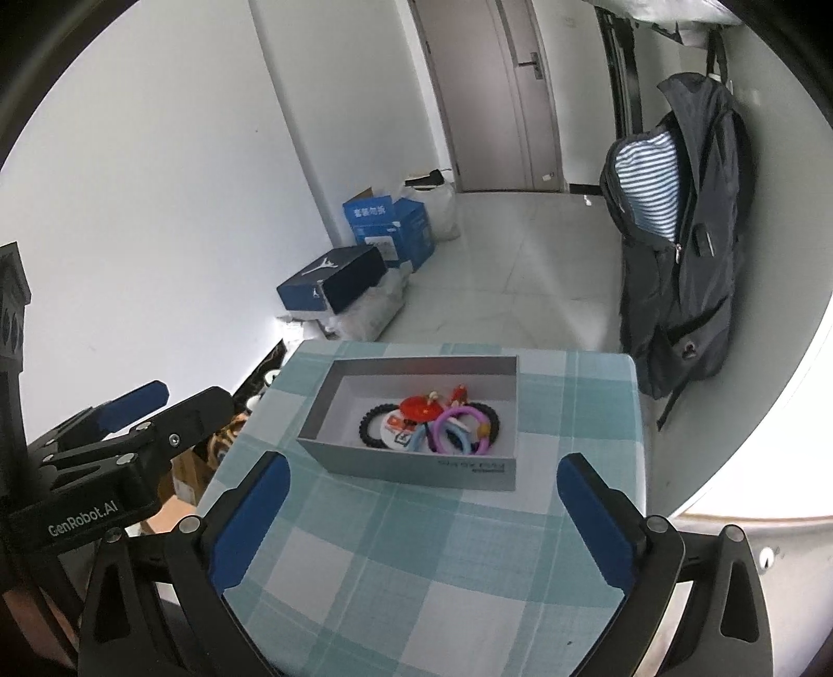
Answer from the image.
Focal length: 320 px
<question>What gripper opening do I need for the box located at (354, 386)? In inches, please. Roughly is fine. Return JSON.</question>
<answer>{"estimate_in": 4}</answer>
